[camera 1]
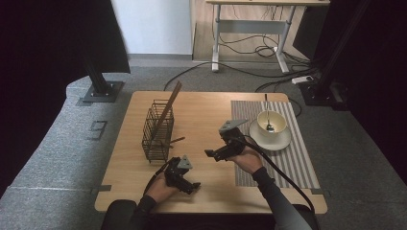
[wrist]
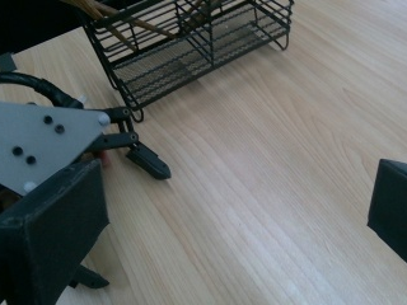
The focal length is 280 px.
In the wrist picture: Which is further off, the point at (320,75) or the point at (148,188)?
the point at (320,75)

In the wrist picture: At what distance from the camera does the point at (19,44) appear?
1035 millimeters

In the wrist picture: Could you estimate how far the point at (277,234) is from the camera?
221 millimeters

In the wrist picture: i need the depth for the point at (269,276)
205 millimeters

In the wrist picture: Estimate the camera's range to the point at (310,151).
259 millimeters

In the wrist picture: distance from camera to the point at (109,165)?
277 millimeters

